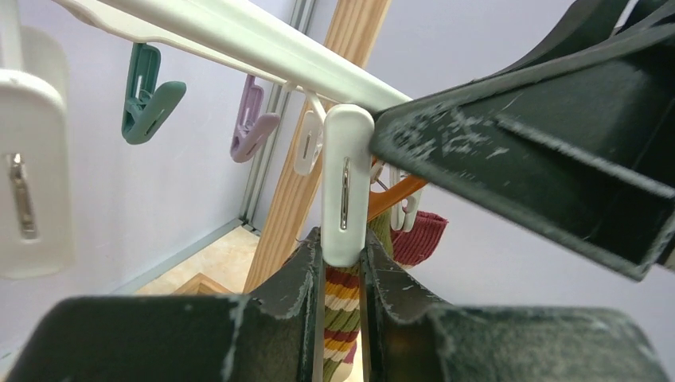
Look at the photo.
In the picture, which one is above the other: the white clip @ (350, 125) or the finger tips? the white clip @ (350, 125)
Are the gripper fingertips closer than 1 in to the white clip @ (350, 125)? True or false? false
